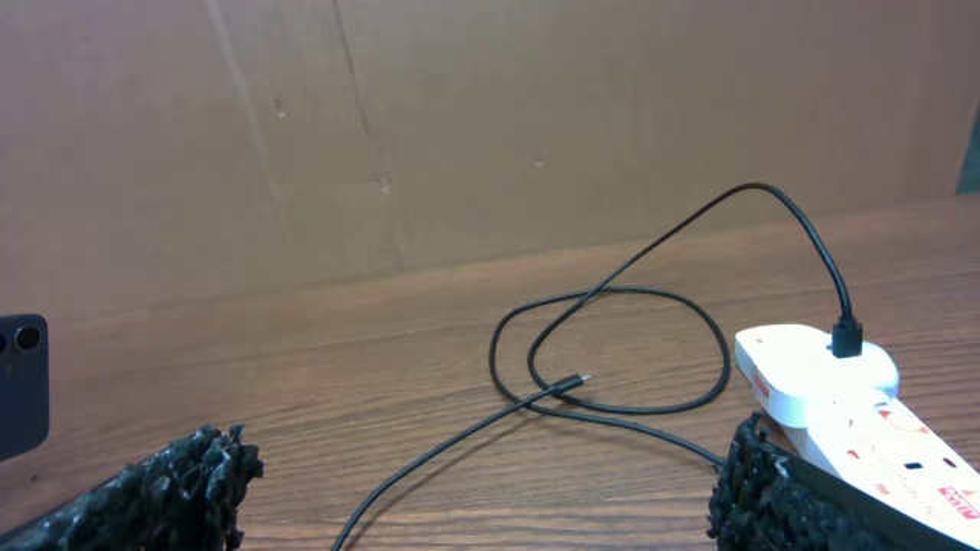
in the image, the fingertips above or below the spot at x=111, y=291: Below.
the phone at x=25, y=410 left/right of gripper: Left.
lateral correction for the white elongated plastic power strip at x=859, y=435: Right.
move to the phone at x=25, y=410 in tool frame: Left by 24.8 centimetres, down by 10.6 centimetres, forward by 13.7 centimetres.
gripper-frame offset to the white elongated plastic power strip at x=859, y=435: Right by 19.8 centimetres, down by 11.6 centimetres, forward by 13.2 centimetres.
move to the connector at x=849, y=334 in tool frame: Right by 19.8 centimetres, down by 7.1 centimetres, forward by 16.2 centimetres.
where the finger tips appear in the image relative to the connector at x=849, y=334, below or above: Below.
